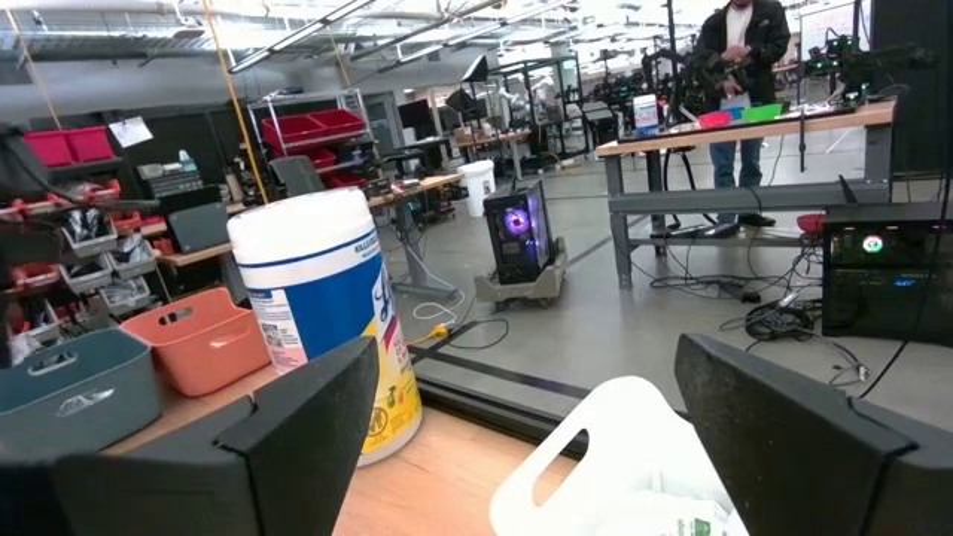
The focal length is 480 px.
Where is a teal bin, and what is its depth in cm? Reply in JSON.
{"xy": [75, 390], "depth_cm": 47.2}
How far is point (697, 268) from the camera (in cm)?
252.1
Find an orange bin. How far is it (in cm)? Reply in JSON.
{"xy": [195, 341], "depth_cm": 54.9}
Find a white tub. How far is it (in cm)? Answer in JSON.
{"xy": [317, 322], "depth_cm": 33.6}
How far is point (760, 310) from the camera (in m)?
2.057
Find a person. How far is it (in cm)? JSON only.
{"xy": [739, 82], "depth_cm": 168.5}
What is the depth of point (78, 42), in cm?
308.8
